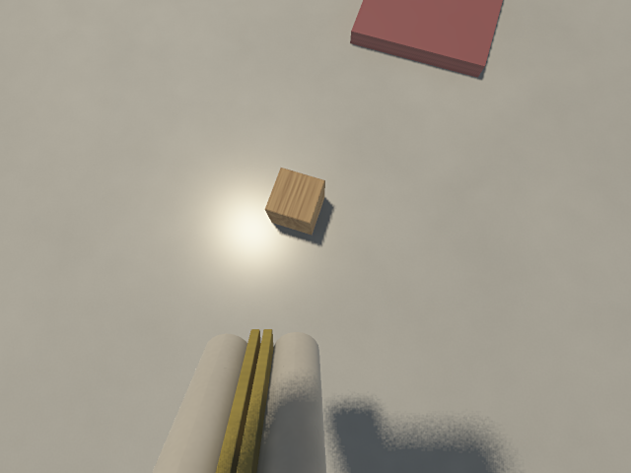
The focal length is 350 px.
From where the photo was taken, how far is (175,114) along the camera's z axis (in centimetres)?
21.8

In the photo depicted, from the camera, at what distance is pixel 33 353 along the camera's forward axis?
185mm

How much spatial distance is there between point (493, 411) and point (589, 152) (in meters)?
0.158

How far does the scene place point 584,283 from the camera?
0.187 meters

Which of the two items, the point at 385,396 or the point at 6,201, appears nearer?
the point at 385,396

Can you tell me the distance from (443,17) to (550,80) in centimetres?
7.8

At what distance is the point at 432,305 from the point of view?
186mm

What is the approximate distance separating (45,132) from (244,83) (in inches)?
4.98

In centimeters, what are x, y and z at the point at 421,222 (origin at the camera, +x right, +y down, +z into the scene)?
(6.0, -0.8, 19.7)

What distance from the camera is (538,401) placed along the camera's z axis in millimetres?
174

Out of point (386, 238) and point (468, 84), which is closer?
point (386, 238)

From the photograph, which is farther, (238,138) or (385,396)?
(238,138)

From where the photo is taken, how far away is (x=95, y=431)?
0.175m

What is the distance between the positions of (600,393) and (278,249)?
179mm

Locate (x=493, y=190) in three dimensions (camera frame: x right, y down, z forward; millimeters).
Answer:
(102, -26, 201)

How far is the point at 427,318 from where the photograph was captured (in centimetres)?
18.5

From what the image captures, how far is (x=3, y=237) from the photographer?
0.660ft

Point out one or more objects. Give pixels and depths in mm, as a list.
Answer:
- cube [296,200]: 177 mm
- tile [430,31]: 216 mm
